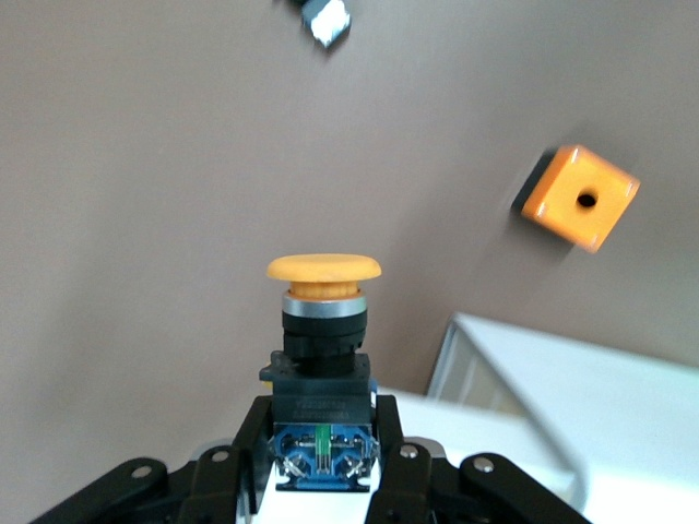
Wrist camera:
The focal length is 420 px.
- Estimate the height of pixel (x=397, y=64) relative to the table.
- 0.000 m
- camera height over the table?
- 0.472 m
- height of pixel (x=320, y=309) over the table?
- 0.343 m
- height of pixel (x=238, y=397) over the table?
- 0.000 m
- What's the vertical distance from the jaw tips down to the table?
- 0.327 m
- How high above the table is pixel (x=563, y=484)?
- 0.275 m
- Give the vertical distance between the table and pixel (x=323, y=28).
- 0.027 m
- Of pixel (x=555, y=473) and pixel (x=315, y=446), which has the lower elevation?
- pixel (x=555, y=473)
